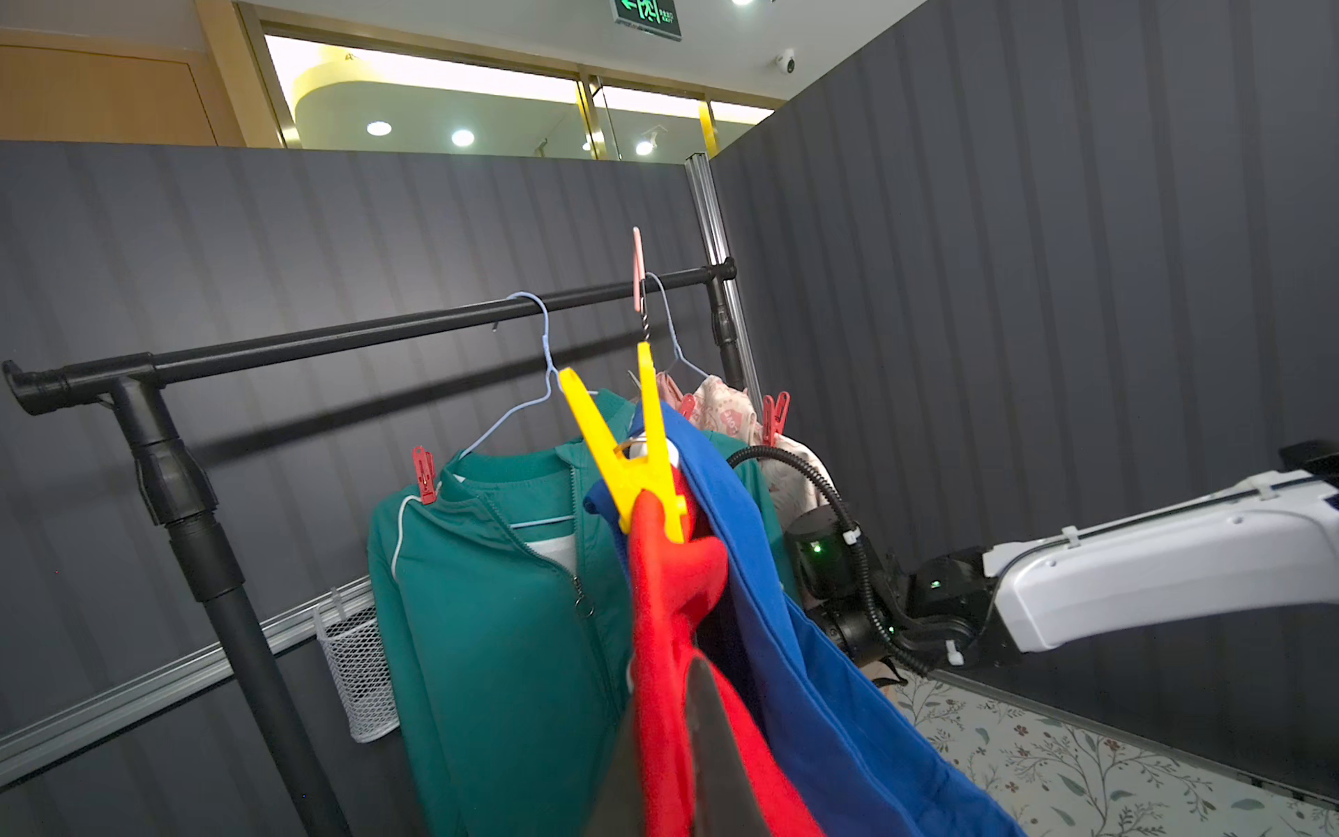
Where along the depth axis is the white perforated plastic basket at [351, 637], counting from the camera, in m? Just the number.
0.450
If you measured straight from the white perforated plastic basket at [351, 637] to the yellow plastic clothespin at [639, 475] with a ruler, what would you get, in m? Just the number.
0.481
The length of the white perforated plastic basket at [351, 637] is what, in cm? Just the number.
13.2
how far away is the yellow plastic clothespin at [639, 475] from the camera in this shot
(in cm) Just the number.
12.1
